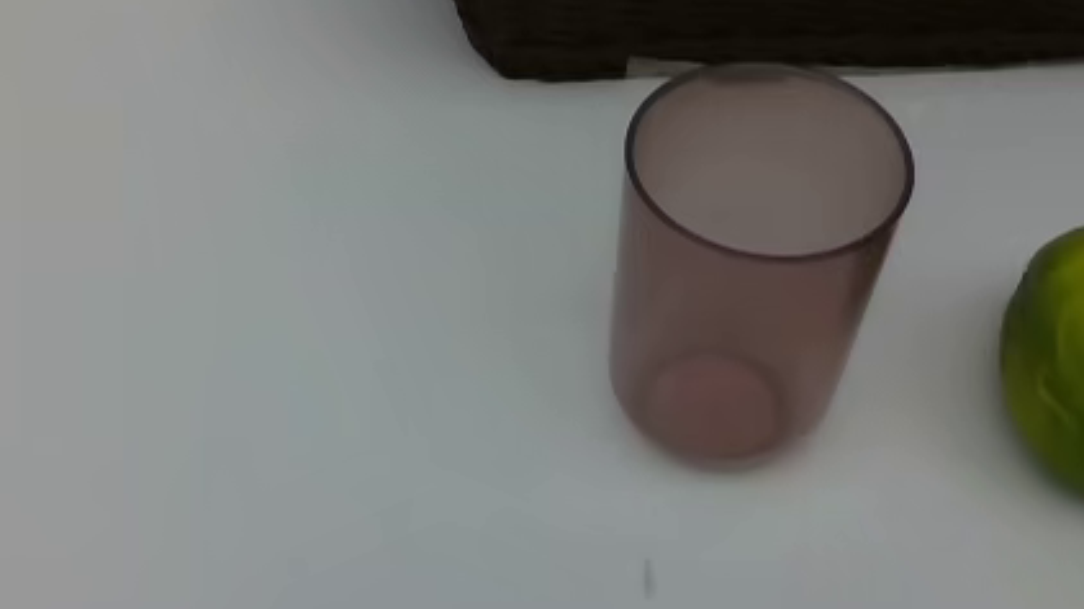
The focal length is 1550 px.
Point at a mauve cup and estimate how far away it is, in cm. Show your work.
Position in the image: (769, 178)
Edge pixels: (747, 461), (776, 68)
Span in pixels = sqrt((776 - 747)**2 + (461 - 68)**2) = 394 px
Actual span ~ 10.5 cm
Depth = focal length * actual span / span in pixels = 1550 * 10.5 / 394 = 41.3 cm
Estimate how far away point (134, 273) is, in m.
0.48
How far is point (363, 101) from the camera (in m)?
0.53
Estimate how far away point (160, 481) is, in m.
0.43
